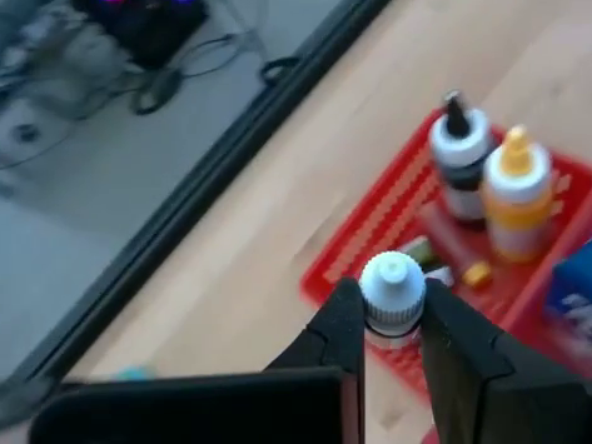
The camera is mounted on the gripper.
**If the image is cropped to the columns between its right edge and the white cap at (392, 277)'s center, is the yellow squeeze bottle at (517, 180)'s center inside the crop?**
Yes.

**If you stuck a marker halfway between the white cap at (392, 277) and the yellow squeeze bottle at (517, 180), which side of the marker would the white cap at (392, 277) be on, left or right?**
Left.

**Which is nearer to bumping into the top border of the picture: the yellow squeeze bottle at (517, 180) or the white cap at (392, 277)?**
The yellow squeeze bottle.

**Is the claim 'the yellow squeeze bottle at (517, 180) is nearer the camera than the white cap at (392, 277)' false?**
Yes.

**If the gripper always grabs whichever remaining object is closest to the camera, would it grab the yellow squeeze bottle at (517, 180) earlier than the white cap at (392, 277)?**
No.

